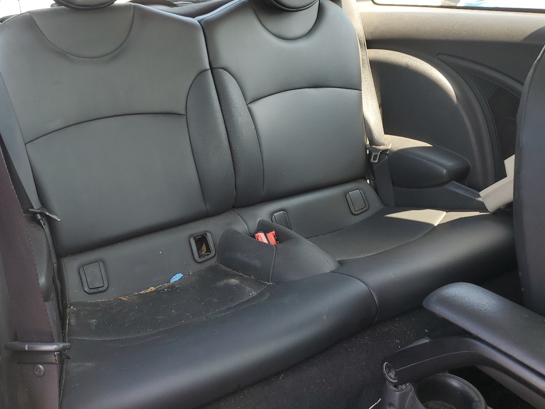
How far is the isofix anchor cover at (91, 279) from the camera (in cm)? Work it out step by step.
Opposite edges: (90, 262), (98, 292)
Physical size ≈ 6.9 cm
Size in pixels = √((98 − 90)² + (292 − 262)²) = 31 px
Focal length ≈ 490 px
Distance = focal length × physical size / size in pixels = 490 × 6.9 / 31 = 109.1 cm
